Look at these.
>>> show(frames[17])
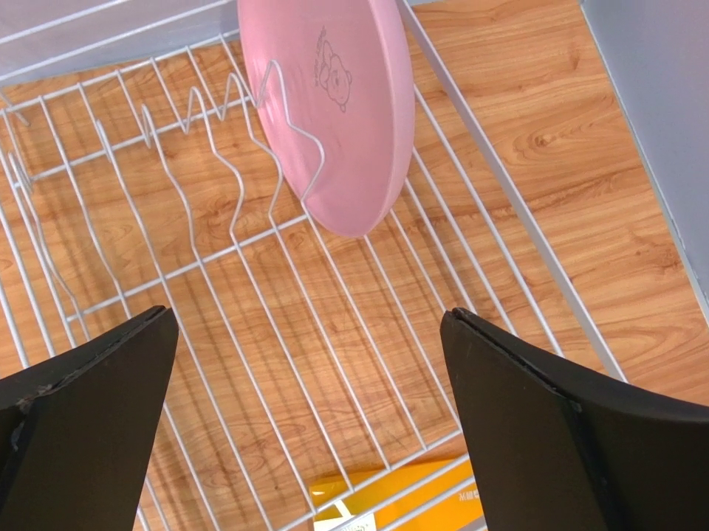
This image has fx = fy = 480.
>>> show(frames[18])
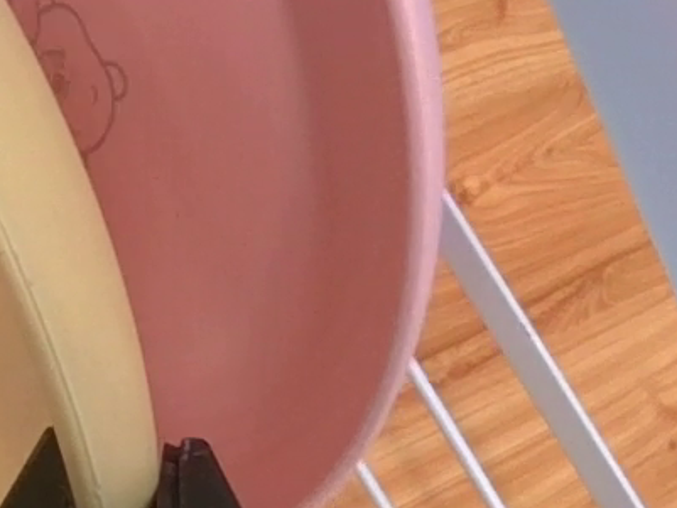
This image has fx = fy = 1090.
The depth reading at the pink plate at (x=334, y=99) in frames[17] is 288 millimeters.
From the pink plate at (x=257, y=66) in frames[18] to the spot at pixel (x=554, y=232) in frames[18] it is 270 millimeters.
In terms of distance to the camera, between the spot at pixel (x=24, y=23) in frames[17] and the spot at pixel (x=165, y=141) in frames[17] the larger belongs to the spot at pixel (x=165, y=141) in frames[17].
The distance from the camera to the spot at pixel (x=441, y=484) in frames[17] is 352 millimeters.
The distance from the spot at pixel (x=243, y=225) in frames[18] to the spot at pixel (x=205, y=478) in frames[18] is 72 millimeters.
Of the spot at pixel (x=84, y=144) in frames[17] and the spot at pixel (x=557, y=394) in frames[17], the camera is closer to the spot at pixel (x=557, y=394) in frames[17].
